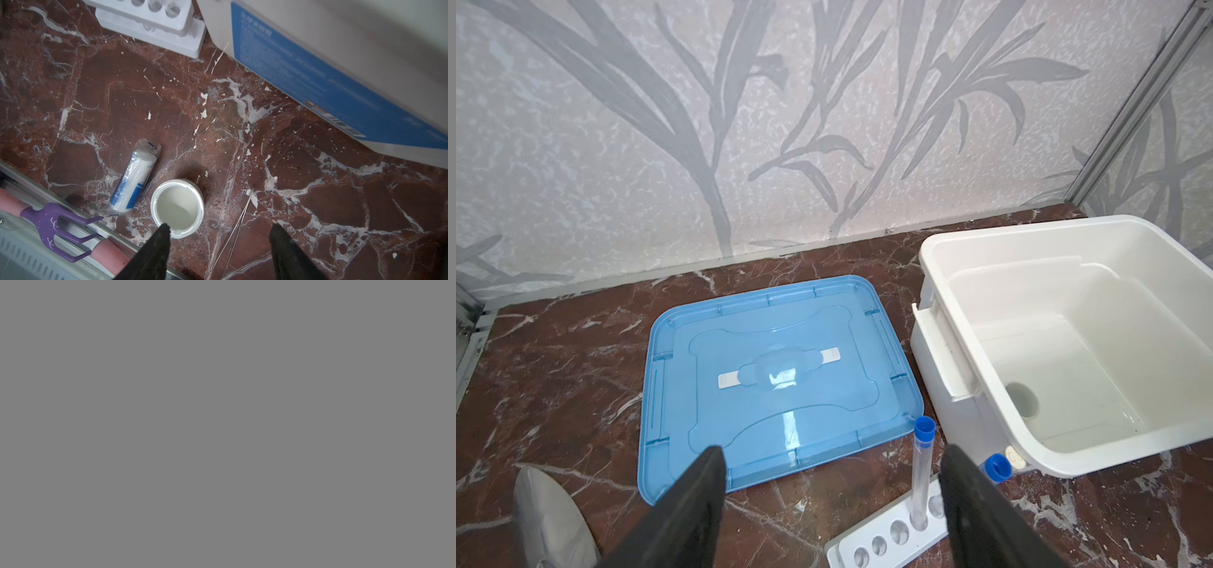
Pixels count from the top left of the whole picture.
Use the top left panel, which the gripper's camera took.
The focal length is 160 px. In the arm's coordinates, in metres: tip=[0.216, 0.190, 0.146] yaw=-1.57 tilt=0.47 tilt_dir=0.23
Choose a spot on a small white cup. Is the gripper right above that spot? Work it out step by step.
Small white cup: at (177, 207)
Going straight down, the gripper lands at: (227, 177)
Gap right in the picture ≈ -0.073 m
Gap up in the picture ≈ -0.041 m
Picture right, in the arm's axes = (cos(yaw), sin(yaw)) = (cos(-1.57), sin(-1.57)) = (0.001, -1.000)
Picture up, in the arm's axes = (-sin(yaw), cos(yaw)) = (1.000, 0.001)
Move = gap right · picture right + gap up · picture up = -0.073 · (0.001, -1.000) + (-0.041) · (1.000, 0.001) = (-0.041, 0.073) m
New position = tip + move = (0.216, 0.190) + (-0.041, 0.073) = (0.175, 0.263) m
Length of the move = √((-0.041)² + 0.073²) = 0.084 m
Lined up (within 0.02 m)? 0.084 ≥ 0.02, so no
